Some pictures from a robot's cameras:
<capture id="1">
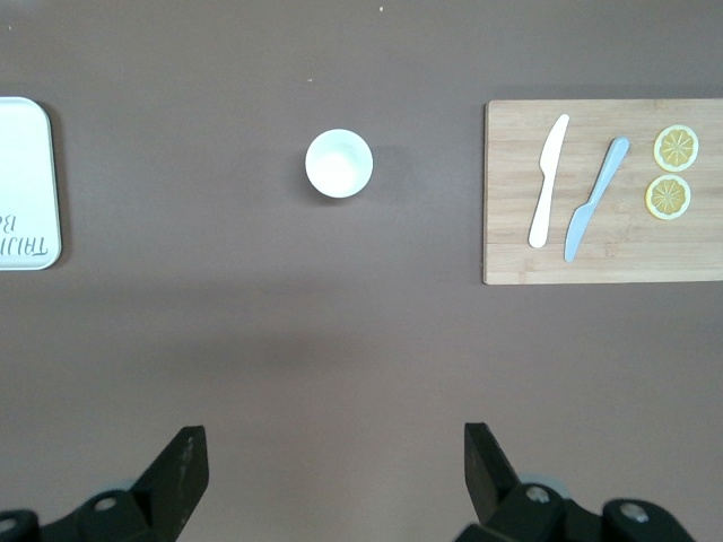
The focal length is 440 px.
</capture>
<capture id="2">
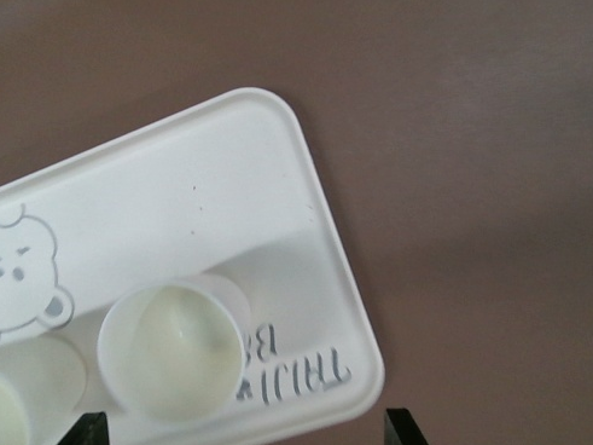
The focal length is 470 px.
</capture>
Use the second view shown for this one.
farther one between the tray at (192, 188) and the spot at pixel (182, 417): the tray at (192, 188)
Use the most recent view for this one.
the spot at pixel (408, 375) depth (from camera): 310 mm
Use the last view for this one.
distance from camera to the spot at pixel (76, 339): 325 mm
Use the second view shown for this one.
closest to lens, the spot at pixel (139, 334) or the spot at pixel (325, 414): the spot at pixel (139, 334)
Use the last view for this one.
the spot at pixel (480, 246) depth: 302 mm
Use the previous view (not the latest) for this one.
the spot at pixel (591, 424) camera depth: 617 mm
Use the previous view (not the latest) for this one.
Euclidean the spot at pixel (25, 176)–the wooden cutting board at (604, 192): 762 mm
